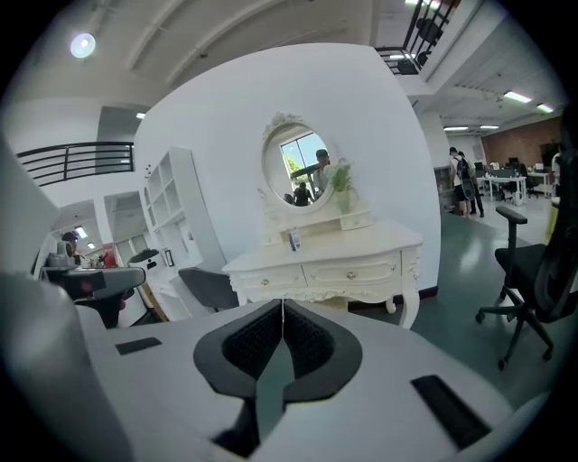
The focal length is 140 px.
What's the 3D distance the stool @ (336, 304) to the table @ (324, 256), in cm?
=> Estimated: 41 centimetres.
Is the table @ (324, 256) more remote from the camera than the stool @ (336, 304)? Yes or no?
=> No.
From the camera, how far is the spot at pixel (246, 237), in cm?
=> It's 116 centimetres away.
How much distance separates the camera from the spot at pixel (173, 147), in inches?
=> The depth is 38 inches.
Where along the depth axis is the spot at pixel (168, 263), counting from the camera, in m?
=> Roughly 1.35 metres.
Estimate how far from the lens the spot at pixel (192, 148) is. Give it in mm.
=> It's 1144 millimetres away.
